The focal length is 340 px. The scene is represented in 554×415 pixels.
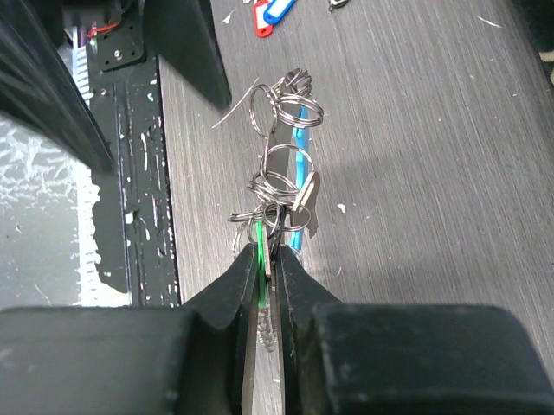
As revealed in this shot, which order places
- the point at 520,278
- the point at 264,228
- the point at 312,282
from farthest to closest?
the point at 520,278
the point at 264,228
the point at 312,282

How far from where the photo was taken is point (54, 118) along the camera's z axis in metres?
0.142

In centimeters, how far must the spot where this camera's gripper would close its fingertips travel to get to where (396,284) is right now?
22.0

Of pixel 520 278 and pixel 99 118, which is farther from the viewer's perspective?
pixel 99 118

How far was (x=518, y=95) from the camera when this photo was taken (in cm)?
32.6

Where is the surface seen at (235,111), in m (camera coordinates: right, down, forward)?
(-0.043, -0.117, 0.399)

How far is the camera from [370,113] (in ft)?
1.178

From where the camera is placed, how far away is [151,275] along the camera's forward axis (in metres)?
0.389

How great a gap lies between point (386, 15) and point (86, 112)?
35.6 cm

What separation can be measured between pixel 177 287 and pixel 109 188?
0.156 metres

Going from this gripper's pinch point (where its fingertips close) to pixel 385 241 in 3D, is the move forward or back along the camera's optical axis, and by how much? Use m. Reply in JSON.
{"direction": "forward", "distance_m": 0.185}

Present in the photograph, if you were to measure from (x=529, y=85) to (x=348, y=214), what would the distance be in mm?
213

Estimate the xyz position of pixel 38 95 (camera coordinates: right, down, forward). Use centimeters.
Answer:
(-9.5, -4.7, 13.6)

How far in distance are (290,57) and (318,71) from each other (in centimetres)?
3.9

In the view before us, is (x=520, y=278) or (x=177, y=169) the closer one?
(x=520, y=278)

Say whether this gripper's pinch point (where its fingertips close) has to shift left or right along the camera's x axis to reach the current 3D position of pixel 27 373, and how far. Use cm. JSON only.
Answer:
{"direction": "left", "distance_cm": 2.0}

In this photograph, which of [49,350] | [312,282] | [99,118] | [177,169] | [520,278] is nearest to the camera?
[49,350]

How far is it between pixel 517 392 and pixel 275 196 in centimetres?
11.7

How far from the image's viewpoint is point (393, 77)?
0.359 m

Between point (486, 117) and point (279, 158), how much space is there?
0.921 ft

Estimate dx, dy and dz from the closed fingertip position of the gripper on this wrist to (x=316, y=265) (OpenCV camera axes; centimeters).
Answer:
(4.7, 3.8, 19.7)

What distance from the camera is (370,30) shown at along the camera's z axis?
37.5 centimetres

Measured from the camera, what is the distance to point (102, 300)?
15.68 inches

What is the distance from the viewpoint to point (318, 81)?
379mm

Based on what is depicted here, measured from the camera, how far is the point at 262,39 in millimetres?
407

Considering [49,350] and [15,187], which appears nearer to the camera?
[49,350]

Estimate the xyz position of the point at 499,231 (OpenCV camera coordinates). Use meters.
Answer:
(0.210, 0.018, 0.310)
